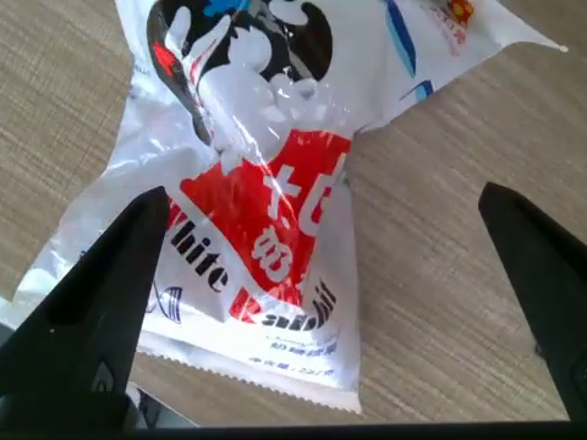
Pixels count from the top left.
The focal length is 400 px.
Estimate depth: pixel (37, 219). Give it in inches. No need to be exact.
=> around 7in
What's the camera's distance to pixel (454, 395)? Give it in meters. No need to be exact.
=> around 0.18m
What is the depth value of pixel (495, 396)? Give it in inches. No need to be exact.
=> around 7in
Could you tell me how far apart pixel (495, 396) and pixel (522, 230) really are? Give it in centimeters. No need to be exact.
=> around 11cm
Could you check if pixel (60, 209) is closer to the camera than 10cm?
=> no
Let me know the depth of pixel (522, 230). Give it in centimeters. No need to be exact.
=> around 10cm
